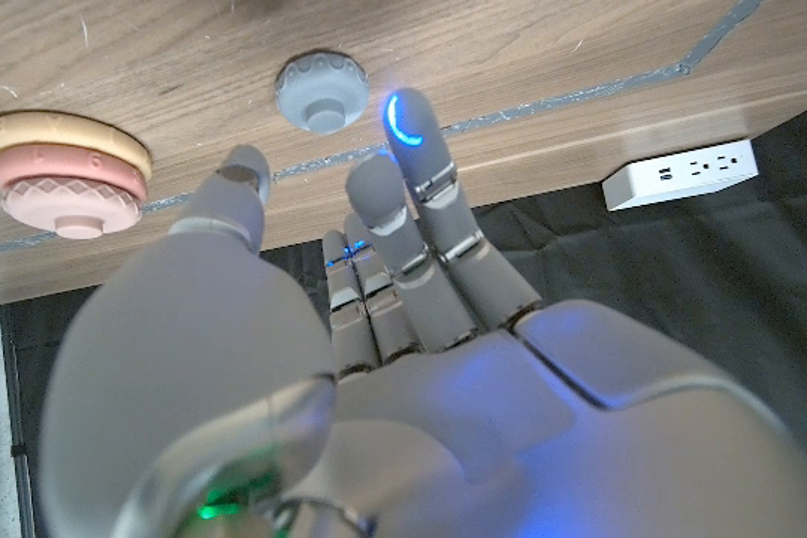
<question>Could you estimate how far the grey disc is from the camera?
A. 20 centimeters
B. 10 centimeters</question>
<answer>A. 20 centimeters</answer>
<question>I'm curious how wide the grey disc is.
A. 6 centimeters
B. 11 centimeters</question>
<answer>A. 6 centimeters</answer>
